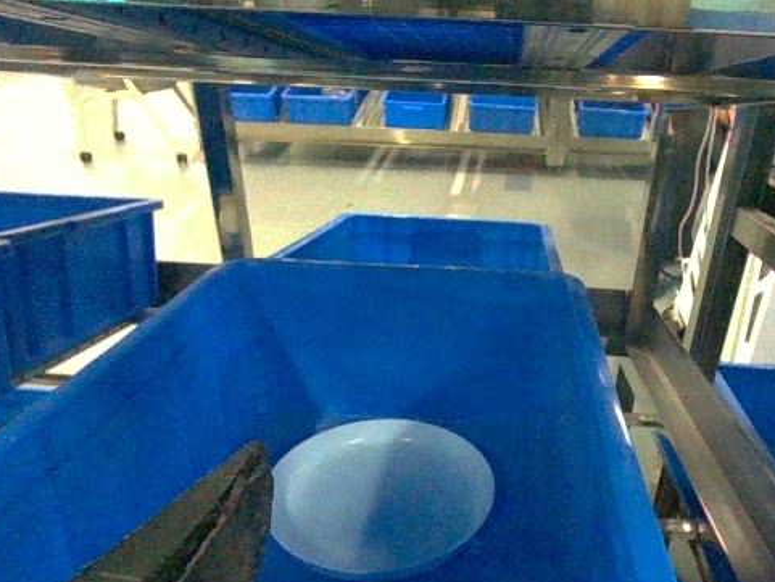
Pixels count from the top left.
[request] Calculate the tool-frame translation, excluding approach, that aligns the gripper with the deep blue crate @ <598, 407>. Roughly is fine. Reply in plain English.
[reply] Move the gripper 0.06 meters to the right and 0.17 meters down.
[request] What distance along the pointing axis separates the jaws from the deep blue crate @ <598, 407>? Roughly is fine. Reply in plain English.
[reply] 0.23 meters along the approach axis.
